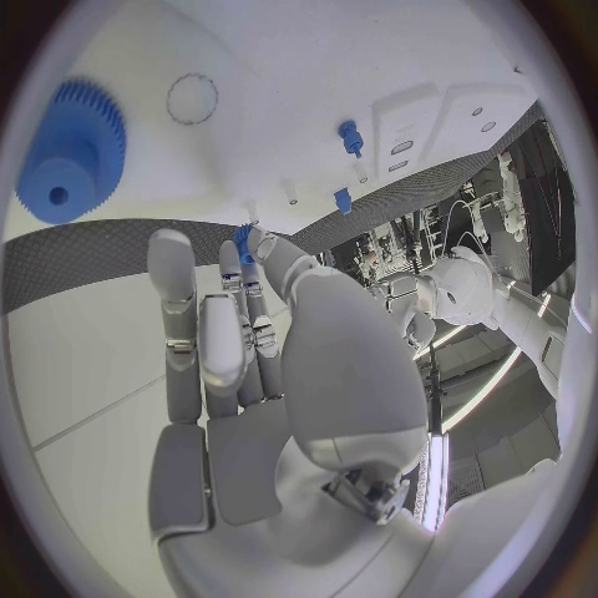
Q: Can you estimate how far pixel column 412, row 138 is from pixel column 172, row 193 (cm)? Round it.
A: Best guess: 21 cm.
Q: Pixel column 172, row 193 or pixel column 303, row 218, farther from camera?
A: Pixel column 303, row 218.
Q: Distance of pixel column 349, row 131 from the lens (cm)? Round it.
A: That's 9 cm.
